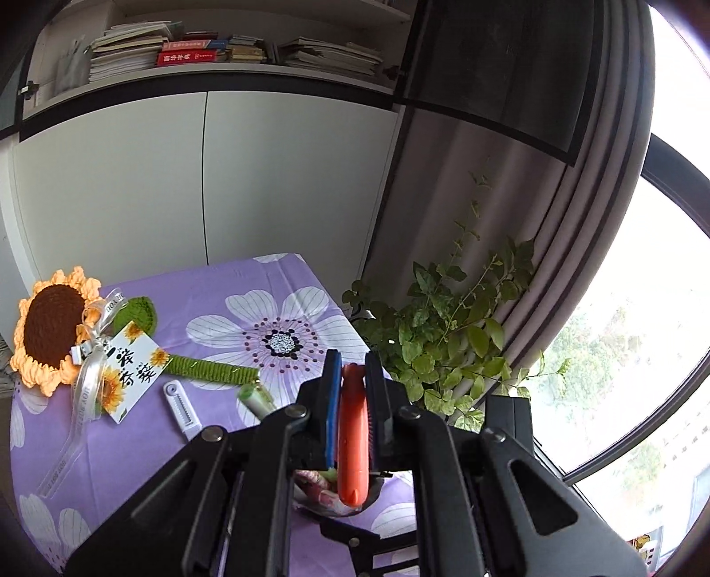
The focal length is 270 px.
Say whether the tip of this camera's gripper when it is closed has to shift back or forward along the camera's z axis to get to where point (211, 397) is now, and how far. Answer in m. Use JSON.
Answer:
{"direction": "forward", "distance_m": 0.134}

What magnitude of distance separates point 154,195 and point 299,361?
498 millimetres

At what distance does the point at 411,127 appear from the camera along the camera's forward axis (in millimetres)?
733

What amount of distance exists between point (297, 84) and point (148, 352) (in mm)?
621

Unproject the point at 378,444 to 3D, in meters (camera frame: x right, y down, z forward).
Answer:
(0.007, 0.047, 0.072)

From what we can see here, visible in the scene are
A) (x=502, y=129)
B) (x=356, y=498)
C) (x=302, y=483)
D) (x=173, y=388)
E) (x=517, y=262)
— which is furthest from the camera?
(x=517, y=262)

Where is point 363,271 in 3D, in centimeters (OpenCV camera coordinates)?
(2.8, -7.3, 109.7)

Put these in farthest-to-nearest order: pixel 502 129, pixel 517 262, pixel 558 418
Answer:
pixel 558 418
pixel 517 262
pixel 502 129

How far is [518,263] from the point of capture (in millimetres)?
572

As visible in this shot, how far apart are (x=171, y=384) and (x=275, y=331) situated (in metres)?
0.162

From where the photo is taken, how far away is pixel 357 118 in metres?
0.622

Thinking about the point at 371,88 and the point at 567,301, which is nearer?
the point at 567,301

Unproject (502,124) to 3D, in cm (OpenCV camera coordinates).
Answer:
(32.2, -36.6, 45.6)

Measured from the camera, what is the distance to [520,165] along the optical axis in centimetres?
50.9

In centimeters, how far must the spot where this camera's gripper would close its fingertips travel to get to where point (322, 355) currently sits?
23.5

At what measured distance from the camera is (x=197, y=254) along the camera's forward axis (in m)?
0.617

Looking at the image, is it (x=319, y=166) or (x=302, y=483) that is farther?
(x=319, y=166)

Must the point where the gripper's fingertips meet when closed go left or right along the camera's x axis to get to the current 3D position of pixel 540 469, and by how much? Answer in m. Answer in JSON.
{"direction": "right", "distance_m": 0.048}

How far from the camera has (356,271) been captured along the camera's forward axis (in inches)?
40.02

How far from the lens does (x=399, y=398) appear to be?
91 mm

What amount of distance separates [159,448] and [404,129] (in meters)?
0.927

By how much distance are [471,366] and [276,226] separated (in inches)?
24.84

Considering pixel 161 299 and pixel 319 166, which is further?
pixel 319 166

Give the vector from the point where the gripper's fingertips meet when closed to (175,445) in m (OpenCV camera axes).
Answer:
(-0.190, 0.129, 0.073)

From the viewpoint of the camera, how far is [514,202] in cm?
56.2

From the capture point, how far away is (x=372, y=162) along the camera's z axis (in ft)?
2.446
